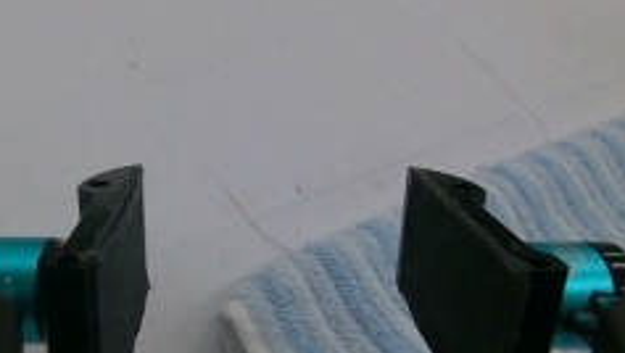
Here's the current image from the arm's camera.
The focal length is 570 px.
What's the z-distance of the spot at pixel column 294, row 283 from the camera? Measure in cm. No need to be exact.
Around 16 cm.
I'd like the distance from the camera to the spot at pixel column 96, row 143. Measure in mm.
Around 164 mm.
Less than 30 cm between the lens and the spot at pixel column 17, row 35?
Yes.
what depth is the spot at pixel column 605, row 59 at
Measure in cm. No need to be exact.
Around 31 cm.
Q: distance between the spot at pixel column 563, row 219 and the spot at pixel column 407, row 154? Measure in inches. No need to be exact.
Around 2 in.
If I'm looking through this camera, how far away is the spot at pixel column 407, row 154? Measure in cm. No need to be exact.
Around 21 cm.
